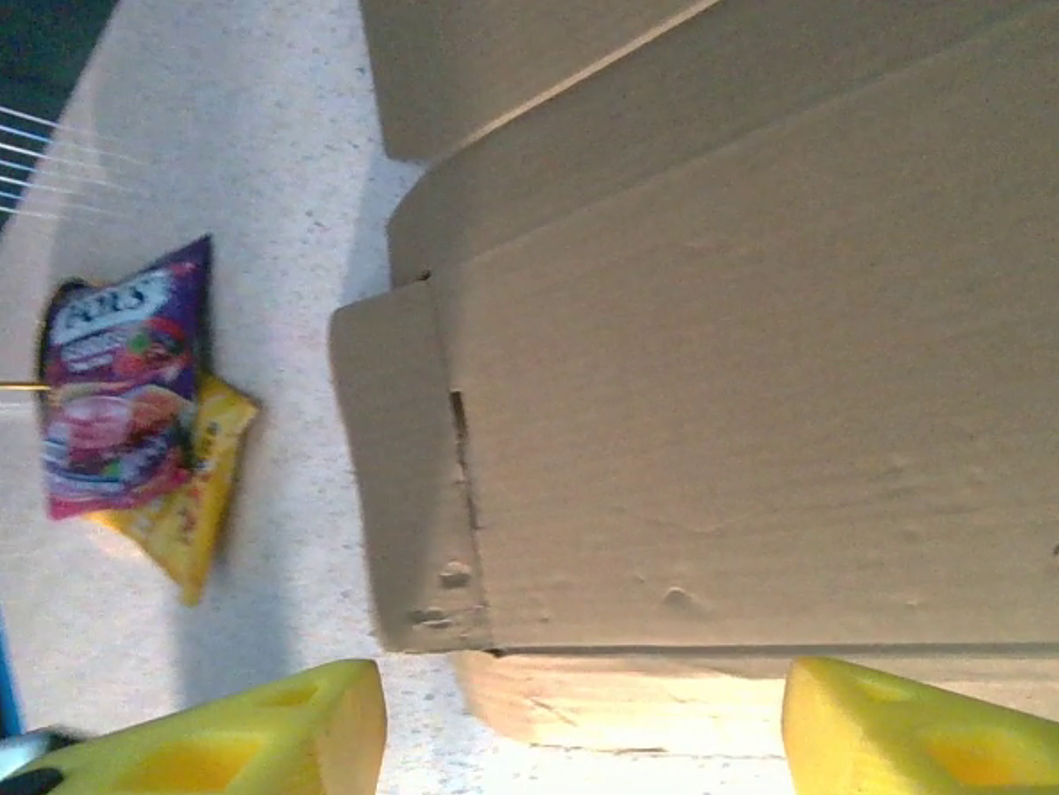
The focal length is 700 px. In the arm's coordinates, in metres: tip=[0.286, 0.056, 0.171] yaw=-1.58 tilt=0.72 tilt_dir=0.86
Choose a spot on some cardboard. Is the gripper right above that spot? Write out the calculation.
Cardboard: pixel (758, 365)
Spot straight below the gripper: (838, 540)
Offset right in the picture ≈ -0.023 m
Offset up in the picture ≈ 0.053 m
Picture right, in the arm's axes = (cos(yaw), sin(yaw)) = (cos(-1.58), sin(-1.58)) = (-0.009, -1.000)
Picture up, in the arm's axes = (-sin(yaw), cos(yaw)) = (1.000, -0.009)
Move = offset right × picture right + offset up × picture up = -0.023 × (-0.009, -1.000) + 0.053 × (1.000, -0.009) = (0.053, 0.023) m
New position = tip + move = (0.286, 0.056) + (0.053, 0.023) = (0.339, 0.079) m
Length of the move = √(0.053² + 0.023²) = 0.058 m
Lined up (within 0.02 m)? 0.058 ≥ 0.02, so no
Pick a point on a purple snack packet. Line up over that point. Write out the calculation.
Purple snack packet: pixel (118, 342)
Spot straight below the gripper: (838, 540)
Offset right in the picture ≈ -0.402 m
Offset up in the picture ≈ 0.084 m
Picture right, in the arm's axes = (cos(yaw), sin(yaw)) = (cos(-1.58), sin(-1.58)) = (-0.009, -1.000)
Picture up, in the arm's axes = (-sin(yaw), cos(yaw)) = (1.000, -0.009)
Move = offset right × picture right + offset up × picture up = -0.402 × (-0.009, -1.000) + 0.084 × (1.000, -0.009) = (0.088, 0.401) m
New position = tip + move = (0.286, 0.056) + (0.088, 0.401) = (0.374, 0.457) m
Length of the move = √(0.088² + 0.401²) = 0.411 m
Already lined up (within 0.02 m)? 0.411 ≥ 0.02, so no
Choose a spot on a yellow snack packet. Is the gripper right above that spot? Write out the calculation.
Yellow snack packet: pixel (174, 526)
Spot straight below the gripper: (838, 540)
Offset right in the picture ≈ -0.384 m
Offset up in the picture ≈ -0.027 m
Picture right, in the arm's axes = (cos(yaw), sin(yaw)) = (cos(-1.58), sin(-1.58)) = (-0.009, -1.000)
Picture up, in the arm's axes = (-sin(yaw), cos(yaw)) = (1.000, -0.009)
Move = offset right × picture right + offset up × picture up = -0.384 × (-0.009, -1.000) + (-0.027) × (1.000, -0.009) = (-0.024, 0.384) m
New position = tip + move = (0.286, 0.056) + (-0.024, 0.384) = (0.262, 0.440) m
Length of the move = √((-0.024)² + 0.384²) = 0.385 m
Lined up (within 0.02 m)? 0.385 ≥ 0.02, so no
